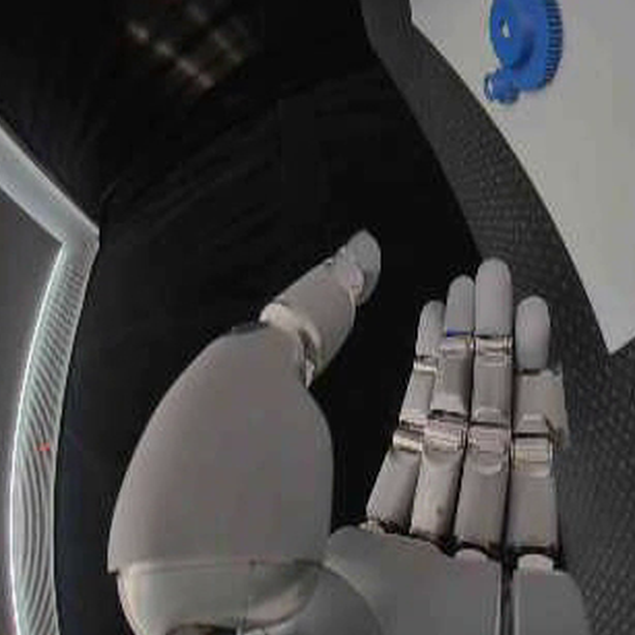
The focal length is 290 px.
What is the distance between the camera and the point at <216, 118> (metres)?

1.315 metres

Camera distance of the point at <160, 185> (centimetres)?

140.9 centimetres

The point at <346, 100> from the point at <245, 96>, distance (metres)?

0.502 metres

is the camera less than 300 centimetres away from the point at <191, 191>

Yes

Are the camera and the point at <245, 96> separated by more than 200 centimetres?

No

